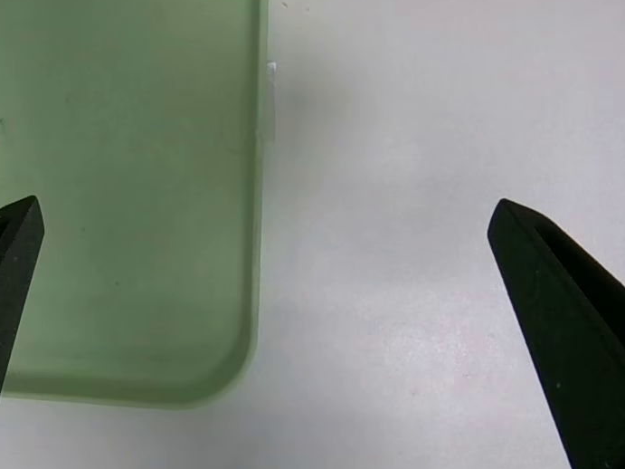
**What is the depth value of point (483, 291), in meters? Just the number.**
0.254

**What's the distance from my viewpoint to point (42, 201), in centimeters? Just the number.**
23.5

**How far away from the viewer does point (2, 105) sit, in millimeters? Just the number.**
231

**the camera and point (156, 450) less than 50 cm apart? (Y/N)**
Y

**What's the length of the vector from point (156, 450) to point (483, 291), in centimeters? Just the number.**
15.4

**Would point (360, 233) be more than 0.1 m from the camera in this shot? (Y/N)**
Y

